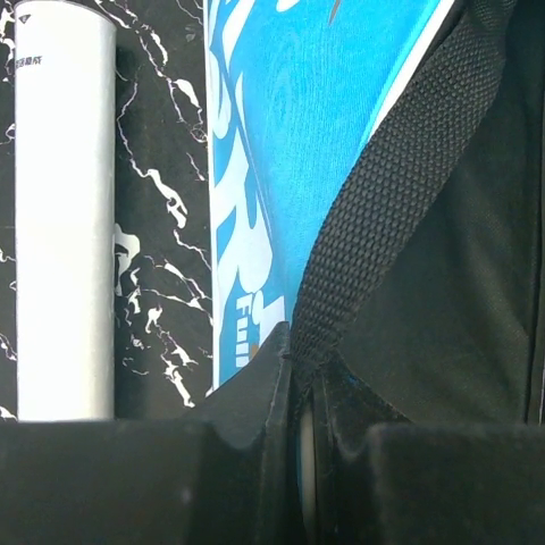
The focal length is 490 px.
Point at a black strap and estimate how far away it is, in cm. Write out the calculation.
Location: (400, 175)
Endpoints: (353, 169), (424, 214)
Span in pixels = √((424 − 353)² + (214 − 169)²) = 84 px
True span ≈ 1.7 cm
Distance = focal length × true span ÷ span in pixels = 490 × 1.7 ÷ 84 = 9.9 cm
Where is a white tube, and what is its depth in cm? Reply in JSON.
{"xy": [61, 31], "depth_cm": 32.2}
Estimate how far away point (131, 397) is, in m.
0.394
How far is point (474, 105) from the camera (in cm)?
10.7
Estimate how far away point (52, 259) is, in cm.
33.4
